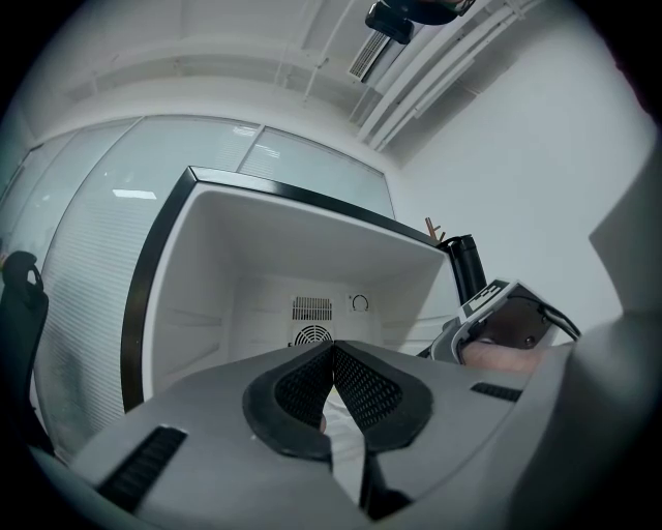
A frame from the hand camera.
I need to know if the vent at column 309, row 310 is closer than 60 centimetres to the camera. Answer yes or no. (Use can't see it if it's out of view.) yes
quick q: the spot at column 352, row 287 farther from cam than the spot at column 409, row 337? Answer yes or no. yes
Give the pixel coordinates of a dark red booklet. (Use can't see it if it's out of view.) can't see it
